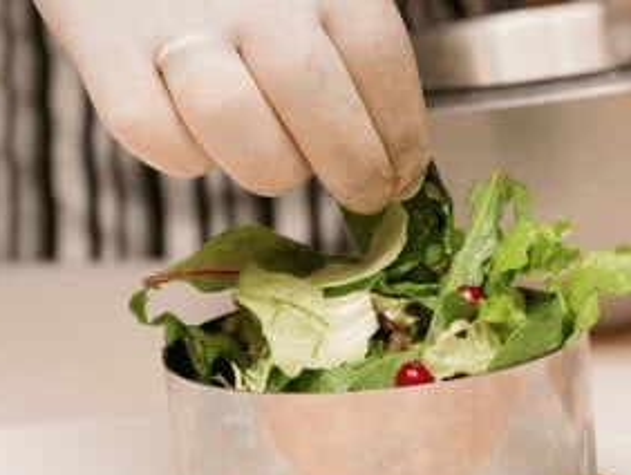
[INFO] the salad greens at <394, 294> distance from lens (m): 0.688
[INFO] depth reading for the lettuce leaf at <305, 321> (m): 0.673
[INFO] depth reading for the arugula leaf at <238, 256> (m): 0.703
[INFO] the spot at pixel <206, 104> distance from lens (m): 0.648
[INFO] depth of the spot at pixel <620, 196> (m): 0.858
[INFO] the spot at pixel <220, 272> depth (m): 0.699
